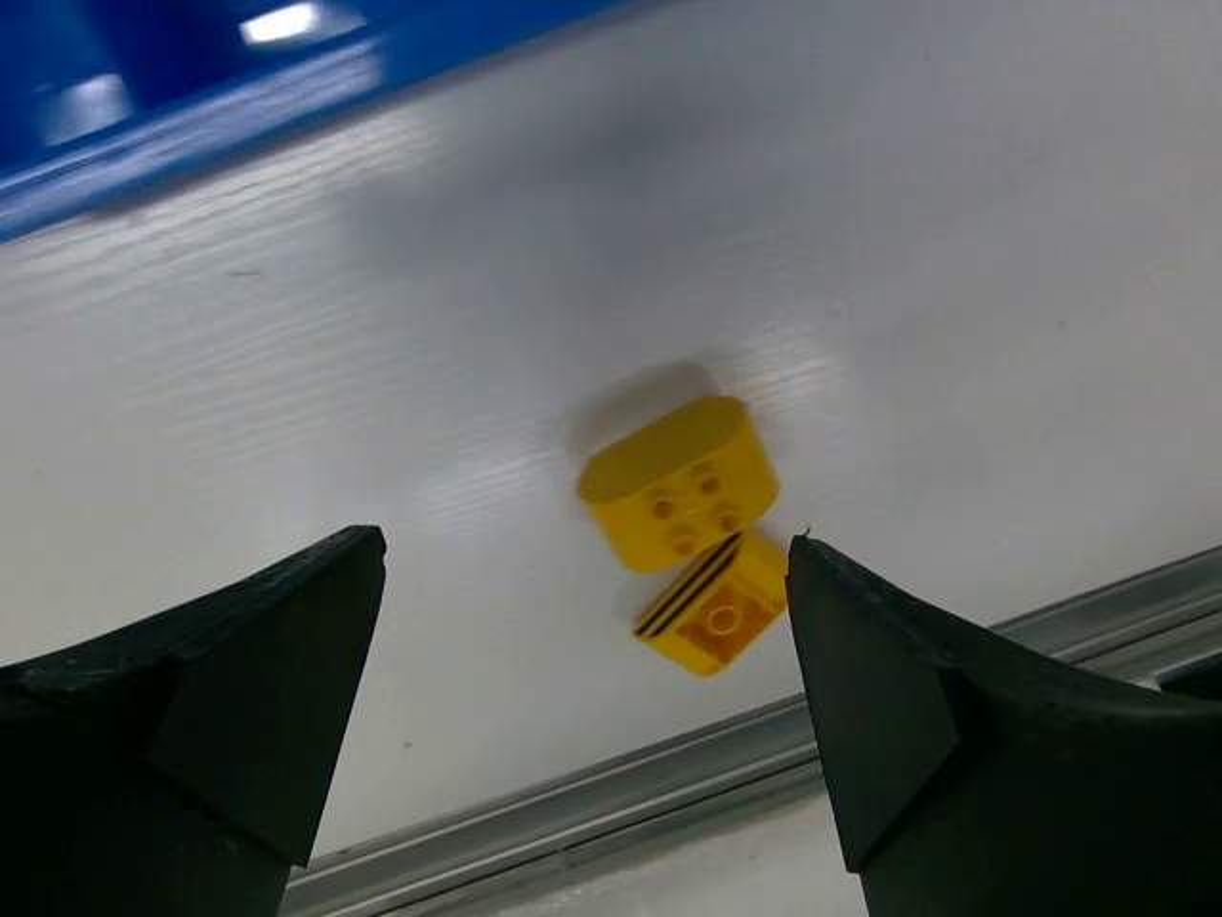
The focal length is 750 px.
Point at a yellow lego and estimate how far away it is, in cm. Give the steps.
Position in the image: (680, 486)
Edges: (601, 527), (761, 442)
Size in pixels = √((761 − 601)² + (527 − 442)²) = 181 px
True size ≈ 5.9 cm
Depth = focal length × true size ÷ size in pixels = 750 × 5.9 ÷ 181 = 24.4 cm
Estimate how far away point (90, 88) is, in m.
0.190
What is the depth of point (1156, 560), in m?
0.339
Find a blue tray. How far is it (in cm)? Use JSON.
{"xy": [125, 94], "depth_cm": 19.1}
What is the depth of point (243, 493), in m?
0.250
